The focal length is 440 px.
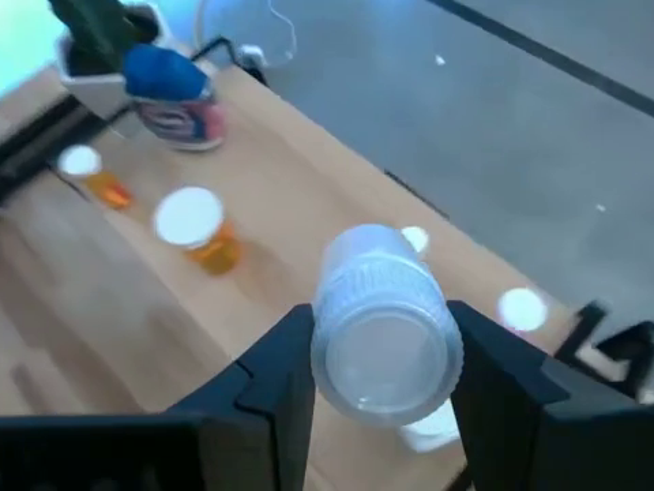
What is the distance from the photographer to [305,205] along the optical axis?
1.246 feet

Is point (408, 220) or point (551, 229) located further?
point (551, 229)

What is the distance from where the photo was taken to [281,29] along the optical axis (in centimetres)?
191.5

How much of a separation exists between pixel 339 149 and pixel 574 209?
4.225 ft

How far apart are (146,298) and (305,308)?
1.543ft

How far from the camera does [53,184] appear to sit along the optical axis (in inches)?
23.99

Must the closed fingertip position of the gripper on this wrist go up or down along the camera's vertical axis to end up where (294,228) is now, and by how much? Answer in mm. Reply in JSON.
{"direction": "up", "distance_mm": 33}

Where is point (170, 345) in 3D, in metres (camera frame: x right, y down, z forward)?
(-0.173, 0.111, 0.495)

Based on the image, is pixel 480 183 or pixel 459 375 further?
pixel 480 183

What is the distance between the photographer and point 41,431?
3.6 cm

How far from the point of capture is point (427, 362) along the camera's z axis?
85mm

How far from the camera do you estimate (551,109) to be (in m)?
1.59

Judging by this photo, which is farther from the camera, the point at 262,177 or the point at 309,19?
the point at 309,19

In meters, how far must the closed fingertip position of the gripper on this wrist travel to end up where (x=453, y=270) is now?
0.25

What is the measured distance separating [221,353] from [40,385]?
0.20 m

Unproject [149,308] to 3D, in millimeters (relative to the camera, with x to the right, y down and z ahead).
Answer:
(-206, 74, 517)

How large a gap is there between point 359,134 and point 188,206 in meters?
1.40

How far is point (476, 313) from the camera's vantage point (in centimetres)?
9.7

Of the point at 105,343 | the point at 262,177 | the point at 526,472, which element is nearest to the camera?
the point at 526,472

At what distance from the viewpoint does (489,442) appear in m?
0.07

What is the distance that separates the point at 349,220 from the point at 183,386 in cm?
26.4

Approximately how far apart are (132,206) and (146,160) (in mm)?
52

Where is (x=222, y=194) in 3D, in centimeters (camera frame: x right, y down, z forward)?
(-9.2, -4.5, 39.5)

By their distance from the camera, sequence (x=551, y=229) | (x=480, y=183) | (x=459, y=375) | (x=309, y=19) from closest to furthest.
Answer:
1. (x=459, y=375)
2. (x=551, y=229)
3. (x=480, y=183)
4. (x=309, y=19)

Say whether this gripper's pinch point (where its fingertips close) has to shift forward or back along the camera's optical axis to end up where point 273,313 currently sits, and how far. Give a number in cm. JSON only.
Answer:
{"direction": "forward", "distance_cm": 23.2}

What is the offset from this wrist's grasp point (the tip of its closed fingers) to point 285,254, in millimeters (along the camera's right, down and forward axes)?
(-47, -12, 254)

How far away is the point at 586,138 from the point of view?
4.995ft
